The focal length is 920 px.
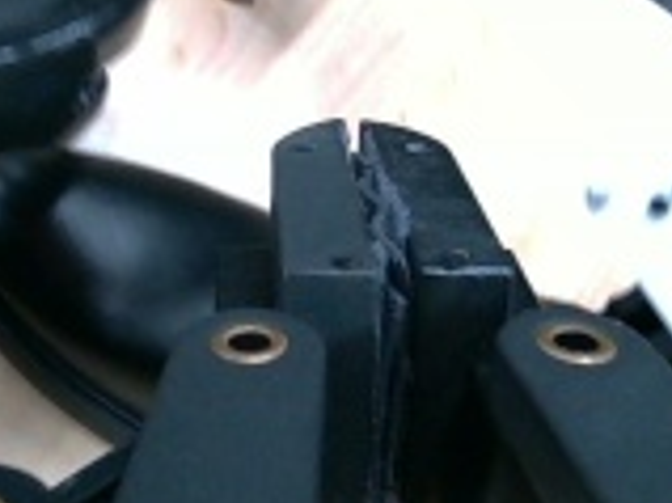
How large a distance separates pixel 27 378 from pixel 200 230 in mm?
77

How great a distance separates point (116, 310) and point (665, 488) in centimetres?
23.6

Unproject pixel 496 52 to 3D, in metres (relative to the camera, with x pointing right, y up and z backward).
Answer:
(0.082, 0.103, -0.476)

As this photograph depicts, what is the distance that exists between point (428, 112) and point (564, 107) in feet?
0.268

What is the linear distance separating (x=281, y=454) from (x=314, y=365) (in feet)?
0.035

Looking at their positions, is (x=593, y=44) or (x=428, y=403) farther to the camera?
(x=593, y=44)

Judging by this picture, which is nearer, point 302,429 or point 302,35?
point 302,429

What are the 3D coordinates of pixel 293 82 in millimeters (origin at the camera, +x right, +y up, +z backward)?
(-20, 77, -414)

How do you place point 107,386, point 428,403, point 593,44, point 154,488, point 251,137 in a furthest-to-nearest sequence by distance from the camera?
point 593,44 → point 251,137 → point 107,386 → point 428,403 → point 154,488

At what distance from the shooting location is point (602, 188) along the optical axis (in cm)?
21.5

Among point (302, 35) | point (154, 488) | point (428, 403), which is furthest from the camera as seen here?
point (302, 35)

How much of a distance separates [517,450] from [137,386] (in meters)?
0.227

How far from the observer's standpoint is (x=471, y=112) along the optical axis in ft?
1.471

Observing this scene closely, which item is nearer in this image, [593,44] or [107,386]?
[107,386]

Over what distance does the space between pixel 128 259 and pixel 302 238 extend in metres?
0.206

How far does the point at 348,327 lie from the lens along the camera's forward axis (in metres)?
0.082

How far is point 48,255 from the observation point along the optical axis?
0.921 ft

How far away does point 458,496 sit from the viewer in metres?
0.089

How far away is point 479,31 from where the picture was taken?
1.574 feet

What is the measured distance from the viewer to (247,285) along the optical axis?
9.5 centimetres

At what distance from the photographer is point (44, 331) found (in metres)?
0.286

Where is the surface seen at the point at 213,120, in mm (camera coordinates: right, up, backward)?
(-53, 56, -386)

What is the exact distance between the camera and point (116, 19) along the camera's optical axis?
0.257 m
